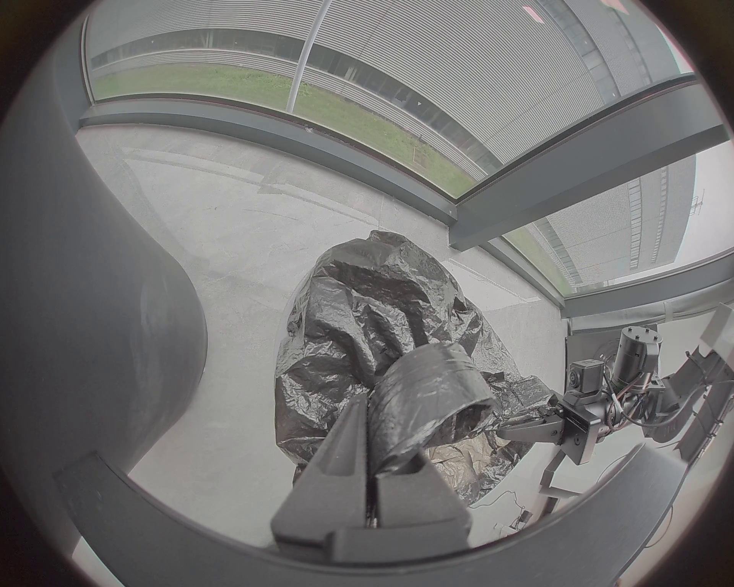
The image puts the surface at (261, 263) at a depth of 355 millimetres.
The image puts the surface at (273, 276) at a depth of 362 millimetres.
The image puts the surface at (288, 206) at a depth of 397 millimetres.
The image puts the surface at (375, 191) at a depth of 514 millimetres.
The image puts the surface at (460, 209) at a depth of 588 millimetres.
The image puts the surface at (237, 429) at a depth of 277 millimetres.
